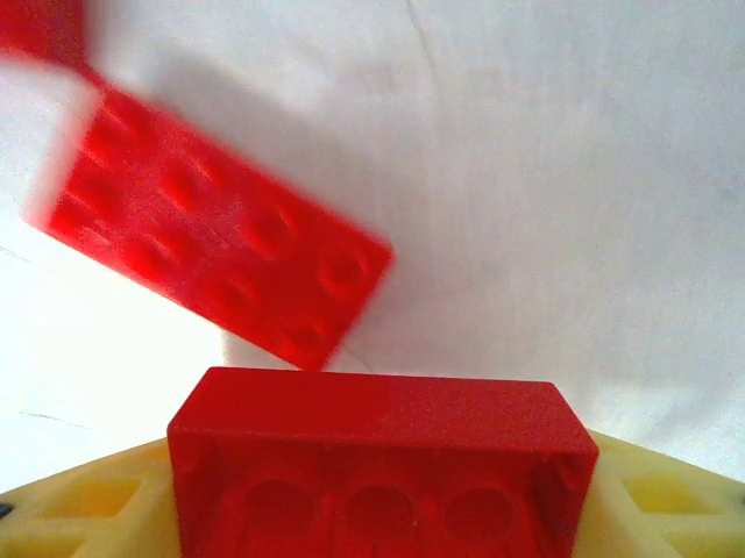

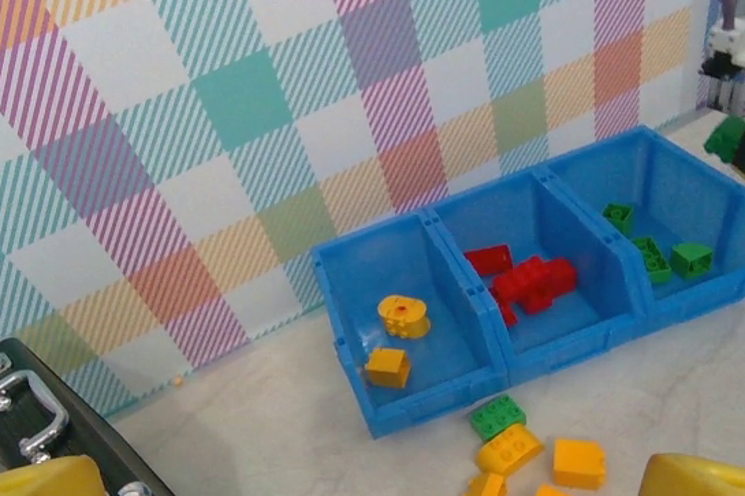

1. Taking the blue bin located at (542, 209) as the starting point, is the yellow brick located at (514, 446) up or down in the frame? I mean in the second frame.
down
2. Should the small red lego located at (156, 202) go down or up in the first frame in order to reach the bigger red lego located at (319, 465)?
down
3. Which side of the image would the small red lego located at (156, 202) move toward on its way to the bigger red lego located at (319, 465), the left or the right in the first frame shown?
right
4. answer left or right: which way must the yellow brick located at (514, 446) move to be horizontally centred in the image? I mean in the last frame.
left
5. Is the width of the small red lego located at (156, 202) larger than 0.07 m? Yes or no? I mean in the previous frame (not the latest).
no
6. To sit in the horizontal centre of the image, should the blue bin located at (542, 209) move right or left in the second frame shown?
left
